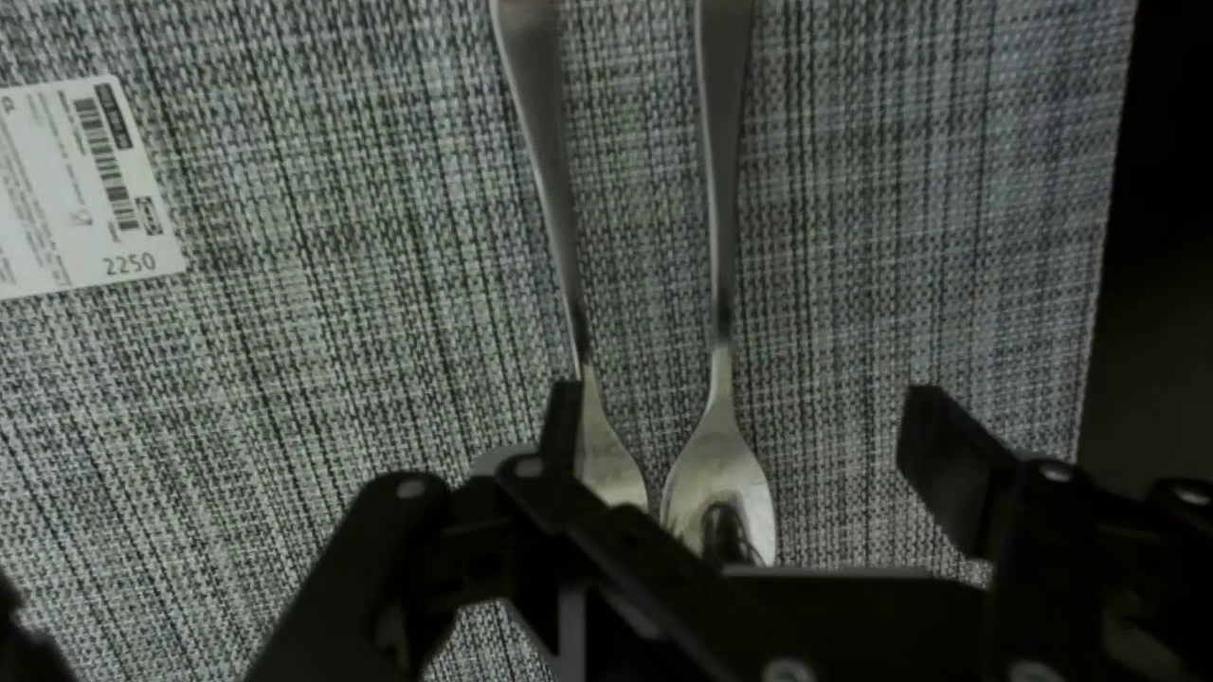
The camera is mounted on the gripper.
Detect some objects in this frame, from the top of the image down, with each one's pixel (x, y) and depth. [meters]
- silver metal spoon: [525, 31]; 0.154 m
- gray woven placemat: [368, 289]; 0.173 m
- silver metal spoon: [716, 475]; 0.195 m

